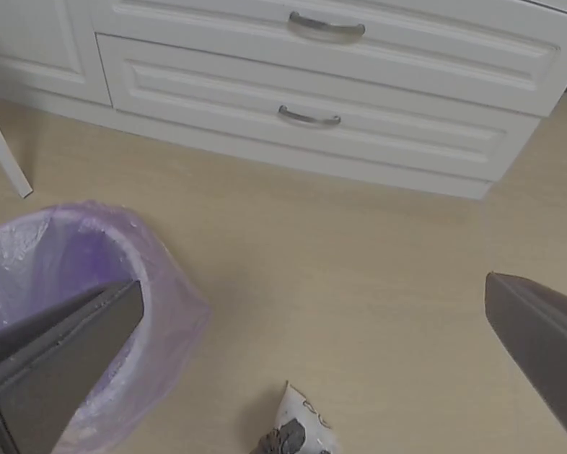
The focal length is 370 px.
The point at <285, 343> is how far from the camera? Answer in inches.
23.4 in

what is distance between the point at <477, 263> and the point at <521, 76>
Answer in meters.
0.361 m

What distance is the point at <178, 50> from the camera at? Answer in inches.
21.8 in

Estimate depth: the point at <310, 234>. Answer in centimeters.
69.7 cm

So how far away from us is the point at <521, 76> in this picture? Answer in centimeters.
47.1 cm

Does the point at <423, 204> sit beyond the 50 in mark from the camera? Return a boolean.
false

